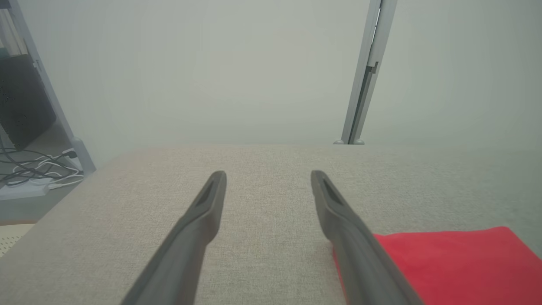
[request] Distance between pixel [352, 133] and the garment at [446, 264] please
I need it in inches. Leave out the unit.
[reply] 25
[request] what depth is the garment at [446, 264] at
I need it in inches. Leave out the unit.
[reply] 7
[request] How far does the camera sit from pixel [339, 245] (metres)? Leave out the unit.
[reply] 0.07
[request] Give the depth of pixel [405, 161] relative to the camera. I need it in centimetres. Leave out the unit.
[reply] 39
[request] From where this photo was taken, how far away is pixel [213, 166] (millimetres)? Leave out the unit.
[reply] 372
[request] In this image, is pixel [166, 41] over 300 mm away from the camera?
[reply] Yes.
